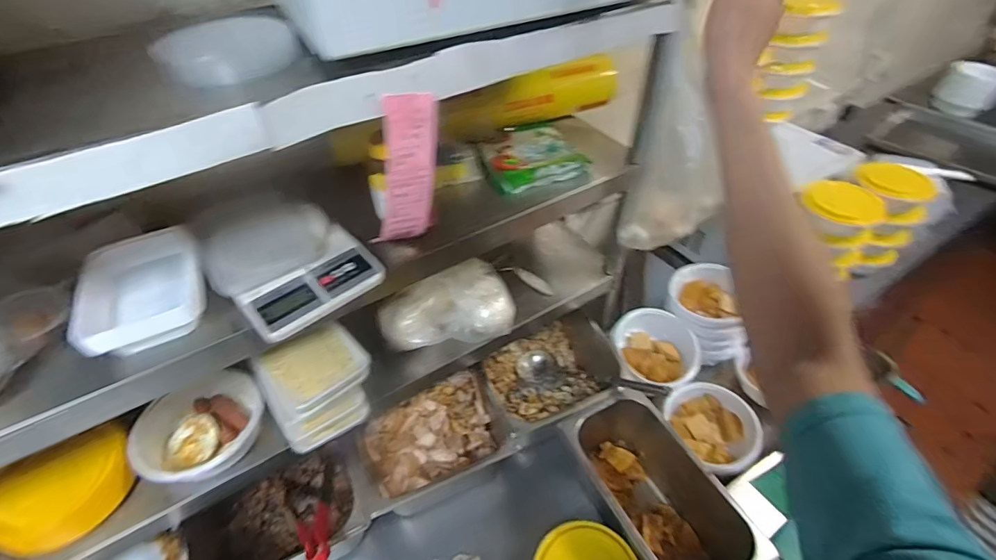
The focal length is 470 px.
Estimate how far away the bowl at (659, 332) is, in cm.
99.6
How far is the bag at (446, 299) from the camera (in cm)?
81.5
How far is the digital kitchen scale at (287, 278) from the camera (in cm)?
59.9
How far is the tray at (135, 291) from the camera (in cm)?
56.1
